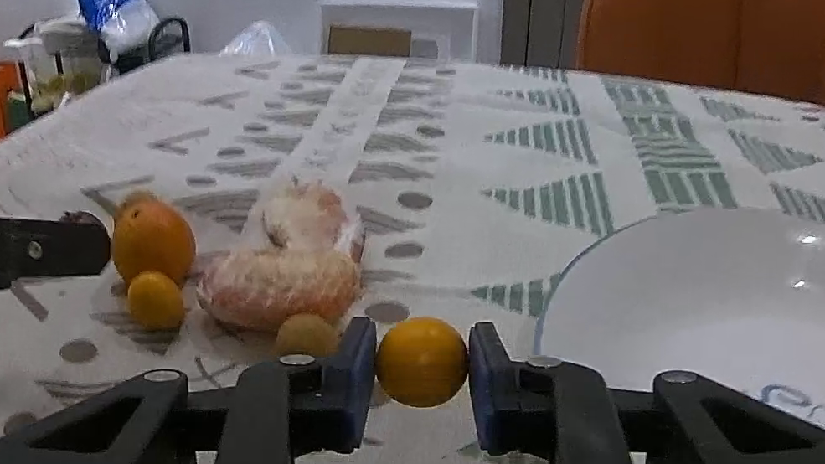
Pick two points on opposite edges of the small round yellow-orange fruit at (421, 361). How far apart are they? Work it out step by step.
True span: about 1.9 cm
Edges: (421, 317), (421, 408)
Span in the image = 408 - 317 = 91 px
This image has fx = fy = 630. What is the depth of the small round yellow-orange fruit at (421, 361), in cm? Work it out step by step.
Depth = focal length * true span / span in the image = 630 * 1.9 / 91 = 13.2 cm
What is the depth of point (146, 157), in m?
0.38
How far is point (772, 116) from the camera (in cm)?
47.4
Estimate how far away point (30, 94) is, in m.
1.87
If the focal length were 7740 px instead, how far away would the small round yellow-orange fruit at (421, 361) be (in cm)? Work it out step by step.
Depth = focal length * true span / span in the image = 7740 * 1.9 / 91 = 161.6 cm
